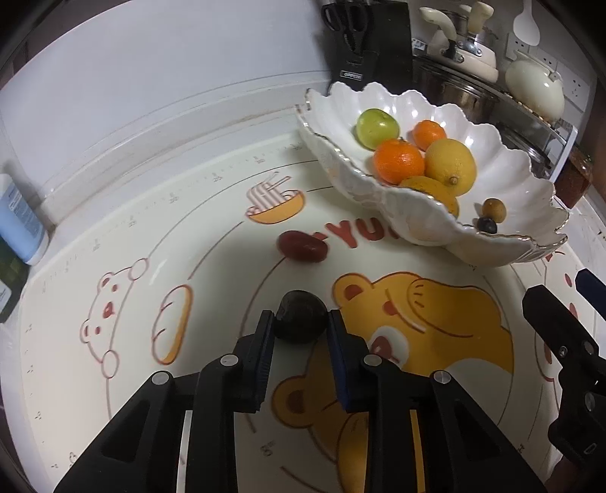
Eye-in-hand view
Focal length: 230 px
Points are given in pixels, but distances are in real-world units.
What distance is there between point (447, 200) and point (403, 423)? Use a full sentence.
Point (403, 423) lies at a distance from point (447, 200) of about 0.135 m.
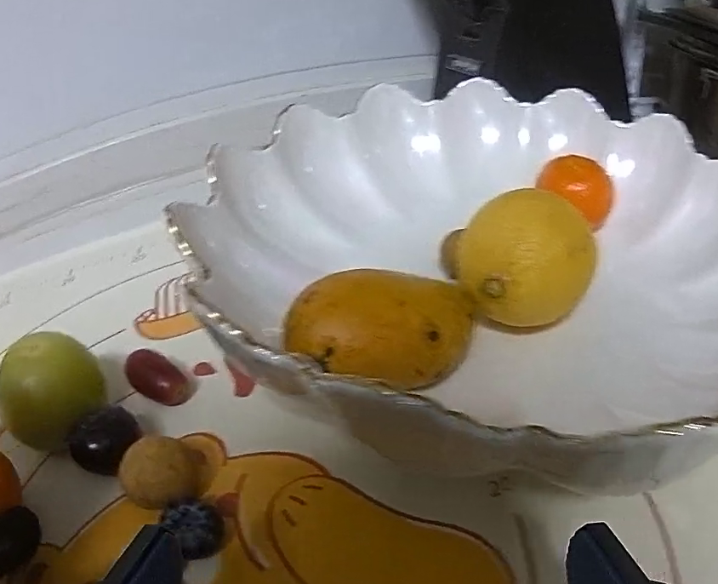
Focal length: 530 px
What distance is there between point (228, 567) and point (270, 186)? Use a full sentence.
Point (270, 186) lies at a distance from point (228, 567) of about 0.178 m.
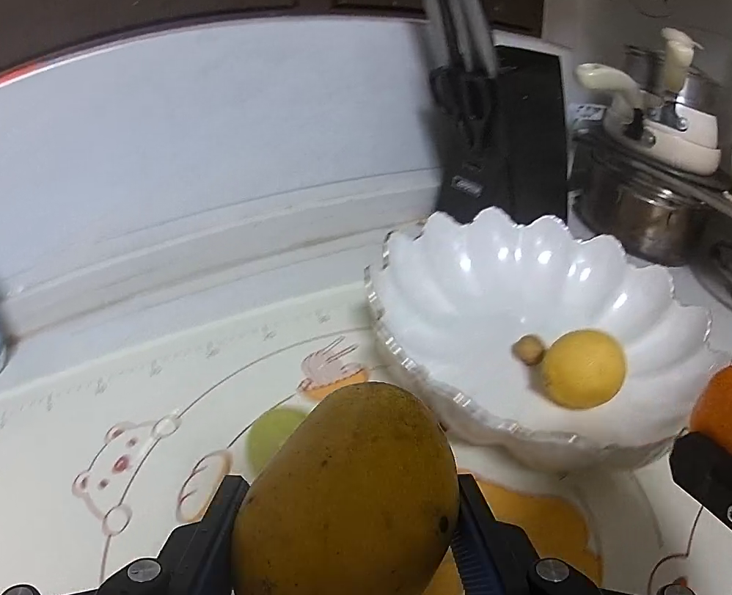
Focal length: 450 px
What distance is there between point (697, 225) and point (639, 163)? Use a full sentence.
Point (639, 163) lies at a distance from point (697, 225) of about 0.123 m.
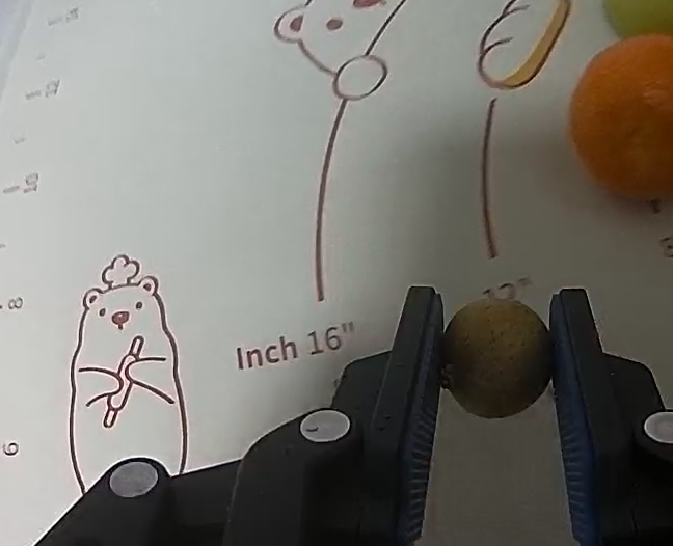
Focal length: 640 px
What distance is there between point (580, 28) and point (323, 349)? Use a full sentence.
Point (323, 349) lies at a distance from point (580, 28) of about 0.143 m.
